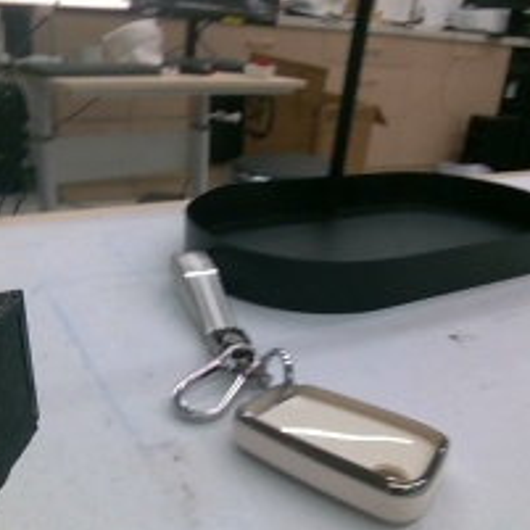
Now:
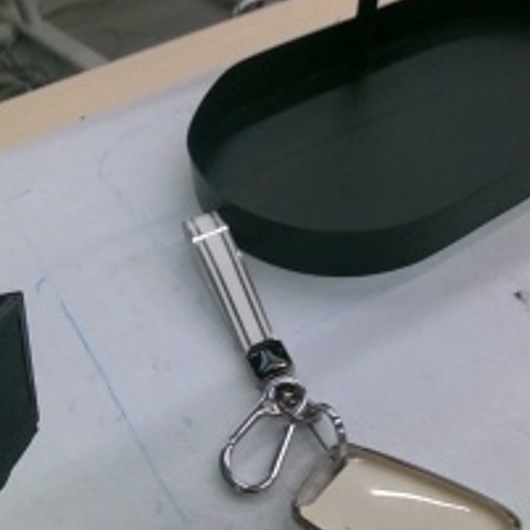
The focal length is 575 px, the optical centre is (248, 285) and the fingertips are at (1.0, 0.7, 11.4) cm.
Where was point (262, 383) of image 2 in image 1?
[221, 351]
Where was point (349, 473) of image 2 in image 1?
[293, 403]
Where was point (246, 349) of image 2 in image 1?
[210, 332]
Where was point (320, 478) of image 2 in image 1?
[267, 402]
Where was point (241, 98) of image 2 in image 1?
[233, 215]
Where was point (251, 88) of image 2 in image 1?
[242, 211]
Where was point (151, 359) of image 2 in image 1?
[124, 338]
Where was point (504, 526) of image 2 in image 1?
[433, 445]
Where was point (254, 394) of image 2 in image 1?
[212, 363]
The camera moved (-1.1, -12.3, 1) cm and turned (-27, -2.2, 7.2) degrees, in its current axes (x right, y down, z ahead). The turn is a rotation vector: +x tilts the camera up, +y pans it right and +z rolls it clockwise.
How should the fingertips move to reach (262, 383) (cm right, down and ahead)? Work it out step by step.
In image 1: (221, 351)
Lens distortion: small
Corrected for the turn = (221, 351) rotated by (27, 2.2, -7.2) degrees = (234, 73)
Parallax in y = 73 - 383 = -310 px
Pixels from centre = 73 - 285 = -212 px
Depth = (focal length * move down - pixels from centre * move ahead) / parallax = (575 * (-12.3) - (-212) * 1) / (-310) = (-7072.5 - (-212)) / (-310) = -6860.5 / (-310) = 22.1 cm
Right of the camera = (x - centre x) * depth / focal length = (262 - 248) * 22.1 / 575 = 0.5 cm
Down from the camera = (y - centre y) * depth / focal length = (383 - 285) * 22.1 / 575 = 3.8 cm
From the fingertips = (right, down, depth) - fingertips = (0.5, 3.8, 22.1) - (1.0, 0.7, 11.4) = (-0.5, 3.1, 10.7) cm
Would closing now pinch that exact spot? no
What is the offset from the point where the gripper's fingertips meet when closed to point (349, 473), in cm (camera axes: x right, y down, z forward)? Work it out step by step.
In image 1: (293, 403)
Lens distortion: small
Corrected for the turn = (293, 403) rotated by (27, 2.2, -7.2) degrees = (314, 119)
Parallax in y = 119 - 473 = -354 px
Pixels from centre = 119 - 285 = -166 px
Depth = (focal length * move down - pixels from centre * move ahead) / parallax = (575 * (-12.3) - (-166) * 1) / (-354) = (-7072.5 - (-166)) / (-354) = -6906.5 / (-354) = 19.5 cm
Right of the camera = (x - centre x) * depth / focal length = (349 - 248) * 19.5 / 575 = 3.4 cm
Down from the camera = (y - centre y) * depth / focal length = (473 - 285) * 19.5 / 575 = 6.4 cm
From the fingertips = (right, down, depth) - fingertips = (3.4, 6.4, 19.5) - (1.0, 0.7, 11.4) = (2.4, 5.7, 8.1) cm
Would closing now pinch that exact spot? no
